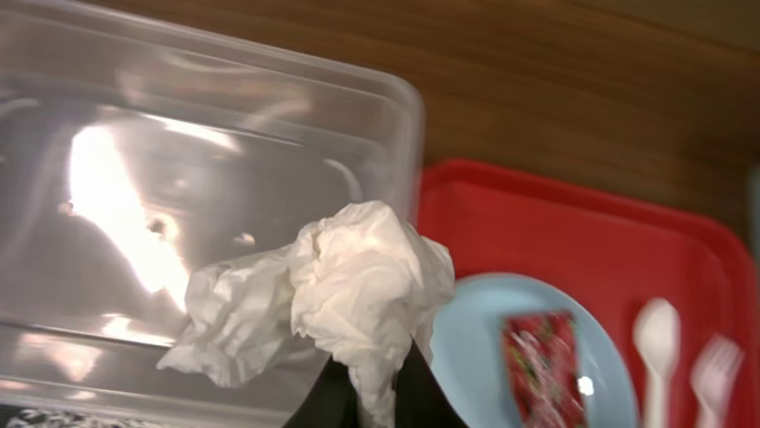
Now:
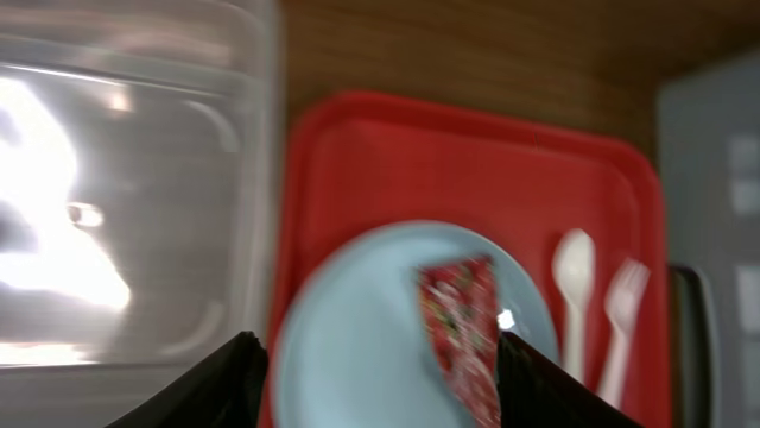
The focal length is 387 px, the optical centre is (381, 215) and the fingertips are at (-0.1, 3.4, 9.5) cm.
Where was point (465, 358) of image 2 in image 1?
[543, 407]
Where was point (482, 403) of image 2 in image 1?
out of view
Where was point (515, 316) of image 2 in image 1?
[595, 375]
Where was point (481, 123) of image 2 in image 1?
[569, 192]
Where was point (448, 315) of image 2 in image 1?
[528, 363]
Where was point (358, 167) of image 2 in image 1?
[456, 222]
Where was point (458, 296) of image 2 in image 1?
[539, 347]
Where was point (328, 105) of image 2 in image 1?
[434, 170]
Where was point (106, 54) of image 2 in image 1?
[265, 120]
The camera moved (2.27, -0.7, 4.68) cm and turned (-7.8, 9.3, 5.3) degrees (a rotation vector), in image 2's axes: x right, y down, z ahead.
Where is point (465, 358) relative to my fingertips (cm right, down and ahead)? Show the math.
Match in image 1: (543, 407)
Lens distortion: small
Corrected for the turn = (543, 407) rotated by (7.8, -9.3, -5.3) degrees = (480, 326)
Shift in y = 326 - 358 = -32 px
Pixels from centre = 326 - 215 = 111 px
Depth = (focal length * move down - pixels from centre * move ahead) / shift = (387 * (-0.7) - 111 * 4.68) / (-32) = (-270.9 - 519.48) / (-32) = -790.38 / (-32) = 24.7 cm
Right of the camera = (x - centre x) * depth / focal length = (465 - 381) * 24.7 / 387 = 5.4 cm
Down from the camera = (y - centre y) * depth / focal length = (358 - 215) * 24.7 / 387 = 9.1 cm
Offset = (right, down, depth) - fingertips = (5.4, 9.1, 24.7) - (-0.1, 3.4, 9.5) = (5.5, 5.7, 15.2) cm
Would the fingertips close on that exact spot? no
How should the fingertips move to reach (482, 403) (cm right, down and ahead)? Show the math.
Match in image 1: out of view, so can't triangulate
Depth by eye: about 24.8 cm
Right of the camera: about 6.6 cm
Down from the camera: about 12.2 cm
Offset = (right, down, depth) - fingertips = (6.6, 12.2, 24.8) - (-0.1, 3.4, 9.5) = (6.7, 8.8, 15.3) cm
Would the fingertips close on that exact spot? no
